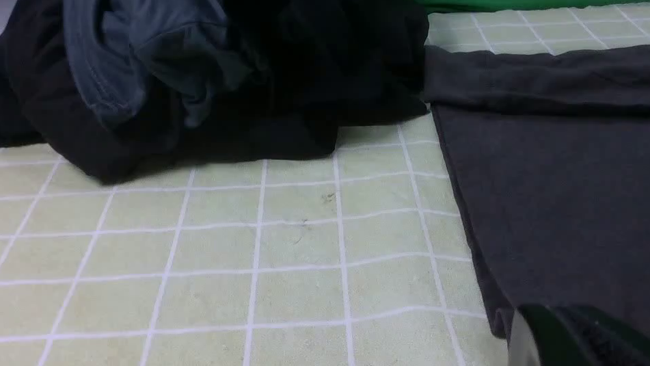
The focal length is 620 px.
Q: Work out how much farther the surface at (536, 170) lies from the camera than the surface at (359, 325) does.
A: 9.7 cm
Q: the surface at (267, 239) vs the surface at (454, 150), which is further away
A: the surface at (454, 150)
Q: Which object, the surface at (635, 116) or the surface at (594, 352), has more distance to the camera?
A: the surface at (635, 116)
